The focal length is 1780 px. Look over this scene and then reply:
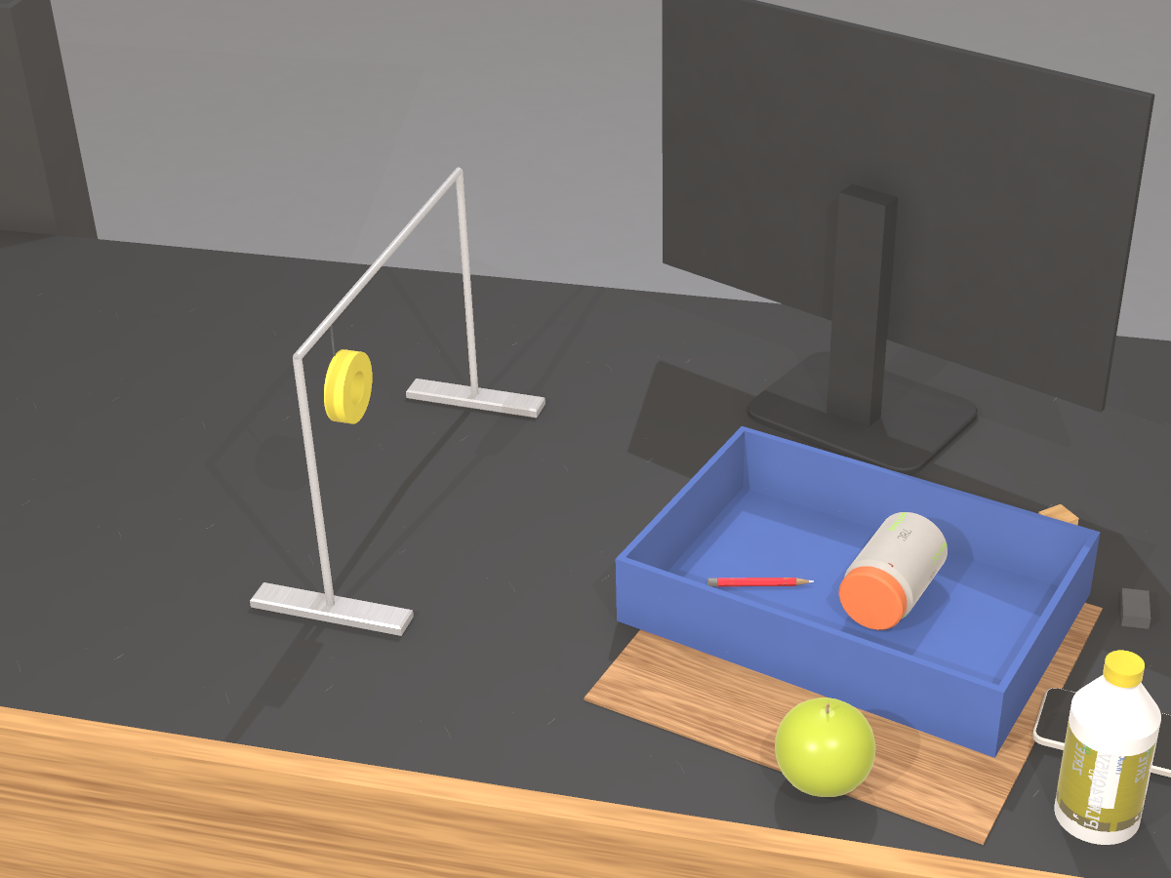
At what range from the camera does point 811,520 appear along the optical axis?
1.83 meters

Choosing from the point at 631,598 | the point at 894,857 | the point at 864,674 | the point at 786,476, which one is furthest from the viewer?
the point at 786,476

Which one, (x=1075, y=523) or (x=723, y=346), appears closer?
(x=1075, y=523)

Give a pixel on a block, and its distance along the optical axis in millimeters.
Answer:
(1135, 608), 1690 millimeters

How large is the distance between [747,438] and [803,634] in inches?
12.34

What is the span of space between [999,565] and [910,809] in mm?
349

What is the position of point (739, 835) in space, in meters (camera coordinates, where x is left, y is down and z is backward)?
(-0.099, 0.255, -1.142)

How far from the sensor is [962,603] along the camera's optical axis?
1714mm

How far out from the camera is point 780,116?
6.182ft

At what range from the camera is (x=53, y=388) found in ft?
6.89

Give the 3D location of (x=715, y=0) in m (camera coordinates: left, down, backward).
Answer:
(-0.137, -0.461, -1.868)

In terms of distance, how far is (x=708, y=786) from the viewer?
1.53m

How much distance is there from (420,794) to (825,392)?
975 mm

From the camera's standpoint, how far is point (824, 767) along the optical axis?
146.2 centimetres

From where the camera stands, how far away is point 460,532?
1.84 meters

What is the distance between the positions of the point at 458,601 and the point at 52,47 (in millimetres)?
1090

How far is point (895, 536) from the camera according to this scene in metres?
1.69

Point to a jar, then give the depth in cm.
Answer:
[893,571], 165.4 cm

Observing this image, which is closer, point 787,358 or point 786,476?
point 786,476
